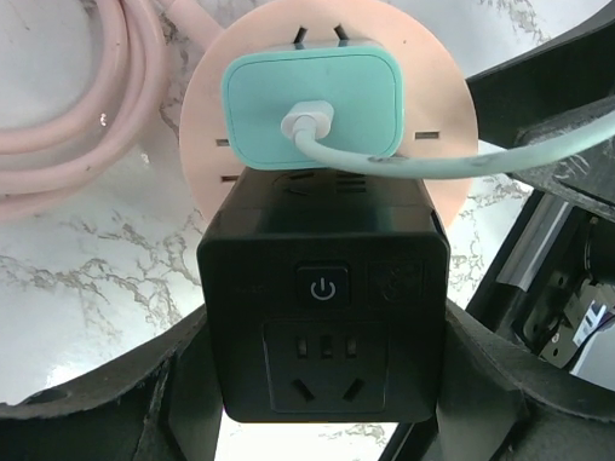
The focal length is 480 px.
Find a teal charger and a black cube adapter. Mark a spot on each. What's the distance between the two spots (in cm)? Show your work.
Teal charger: pixel (354, 75), depth: about 12.3 cm
Black cube adapter: pixel (323, 263), depth: about 10.9 cm
Gap in the image plane: about 4.9 cm
Depth gap = 12.3 - 10.9 = 1.4 cm
Straight-line distance = sqrt(gap in the image plane^2 + depth gap^2) = sqrt(4.9^2 + 1.4^2) = 5.1 cm
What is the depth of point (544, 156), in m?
0.099
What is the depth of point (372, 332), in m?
0.114
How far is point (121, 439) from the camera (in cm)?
7.1
